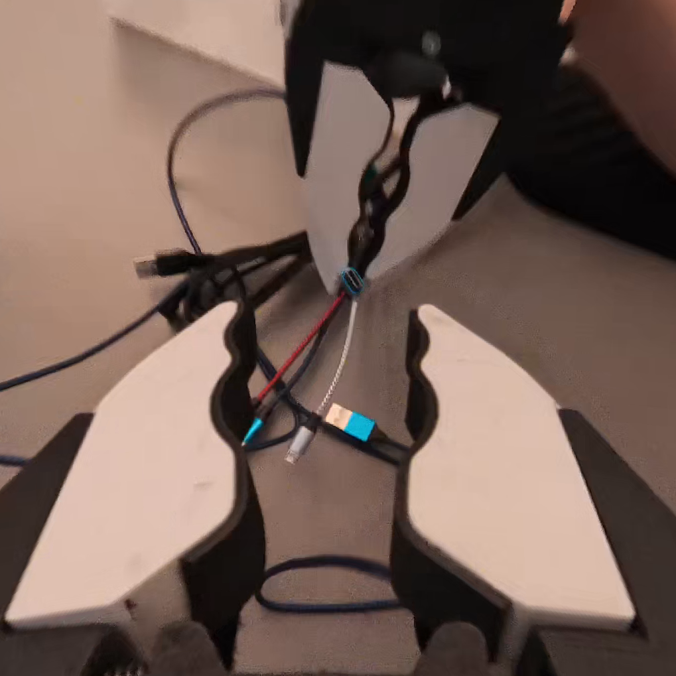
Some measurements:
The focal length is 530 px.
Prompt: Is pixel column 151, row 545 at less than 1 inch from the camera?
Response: No

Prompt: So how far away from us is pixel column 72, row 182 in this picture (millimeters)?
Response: ~336 millimeters

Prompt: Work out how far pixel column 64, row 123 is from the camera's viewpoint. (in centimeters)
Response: ~34.7 centimeters

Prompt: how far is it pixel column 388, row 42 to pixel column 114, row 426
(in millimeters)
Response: ~151 millimeters

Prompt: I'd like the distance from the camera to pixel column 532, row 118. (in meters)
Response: ~0.190 meters

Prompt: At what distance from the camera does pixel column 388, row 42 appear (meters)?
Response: ~0.176 meters

